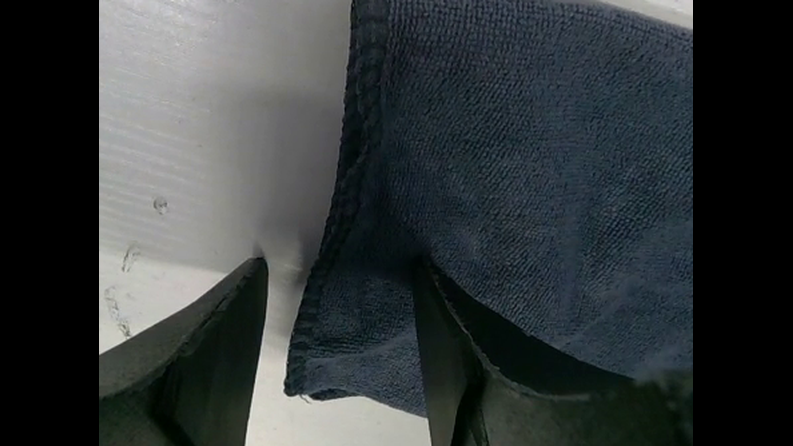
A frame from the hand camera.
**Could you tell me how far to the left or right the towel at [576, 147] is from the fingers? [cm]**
6 right

